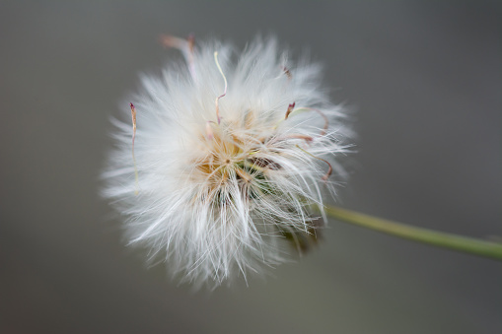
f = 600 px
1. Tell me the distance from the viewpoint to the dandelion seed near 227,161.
The dandelion seed near 227,161 sits 5.7 centimetres from the camera.
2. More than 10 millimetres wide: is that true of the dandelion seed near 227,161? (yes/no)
Yes.
